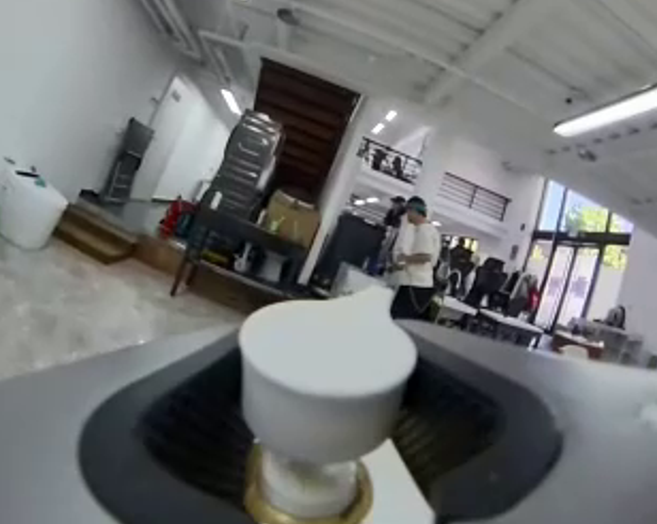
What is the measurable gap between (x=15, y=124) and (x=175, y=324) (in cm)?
203.6

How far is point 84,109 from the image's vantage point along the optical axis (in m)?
2.399

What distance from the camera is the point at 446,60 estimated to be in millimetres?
2405

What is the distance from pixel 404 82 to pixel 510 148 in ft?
5.037

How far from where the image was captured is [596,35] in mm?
1430

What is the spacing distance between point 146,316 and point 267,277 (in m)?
1.460

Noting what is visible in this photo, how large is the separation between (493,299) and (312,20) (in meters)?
4.237

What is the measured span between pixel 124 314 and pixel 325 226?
7.031ft

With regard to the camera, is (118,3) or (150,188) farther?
(150,188)

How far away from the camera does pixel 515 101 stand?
2.333 m

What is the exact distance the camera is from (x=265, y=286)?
2.889 metres

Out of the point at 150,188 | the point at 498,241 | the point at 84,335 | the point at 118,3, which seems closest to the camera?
the point at 84,335

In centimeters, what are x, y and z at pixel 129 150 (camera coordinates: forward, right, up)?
(324.9, -238.7, 122.4)

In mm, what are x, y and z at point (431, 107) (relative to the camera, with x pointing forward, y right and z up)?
(3117, 1155, 1626)

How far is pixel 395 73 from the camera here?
295.4 cm

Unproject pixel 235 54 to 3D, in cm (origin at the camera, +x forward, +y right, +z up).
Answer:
(335.9, -118.4, 257.6)

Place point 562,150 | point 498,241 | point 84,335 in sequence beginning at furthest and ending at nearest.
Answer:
point 498,241 → point 562,150 → point 84,335

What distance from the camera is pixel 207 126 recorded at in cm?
512.4

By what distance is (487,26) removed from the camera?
1.797 metres

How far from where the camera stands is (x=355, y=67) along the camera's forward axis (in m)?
2.900

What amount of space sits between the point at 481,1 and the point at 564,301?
756.2cm

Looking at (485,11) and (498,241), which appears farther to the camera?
(498,241)

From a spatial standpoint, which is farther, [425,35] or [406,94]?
[406,94]
